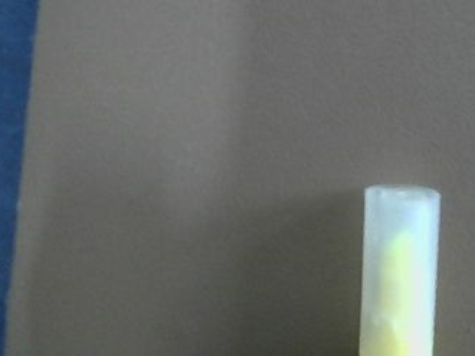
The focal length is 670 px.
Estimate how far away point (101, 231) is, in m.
0.148
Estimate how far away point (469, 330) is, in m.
0.150
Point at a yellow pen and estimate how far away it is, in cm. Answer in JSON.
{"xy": [400, 214], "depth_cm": 13.9}
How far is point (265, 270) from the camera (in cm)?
14.9
